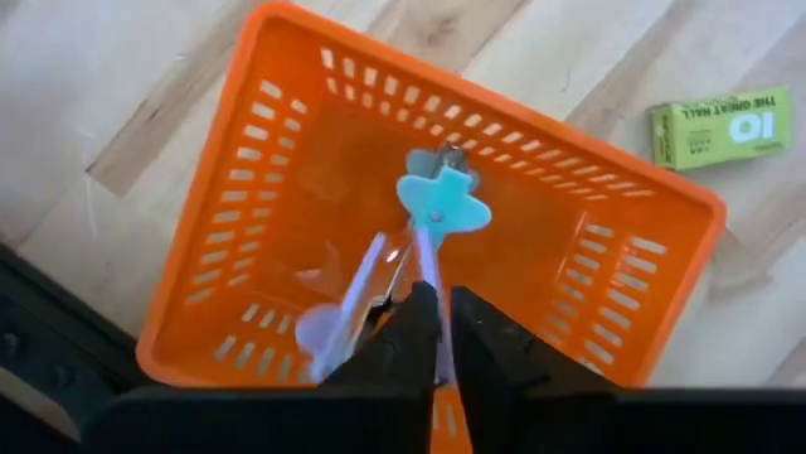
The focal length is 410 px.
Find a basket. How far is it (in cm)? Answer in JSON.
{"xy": [586, 257], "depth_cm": 19.7}
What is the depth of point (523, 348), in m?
0.071
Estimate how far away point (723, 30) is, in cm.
22.5
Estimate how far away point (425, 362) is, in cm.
6.7
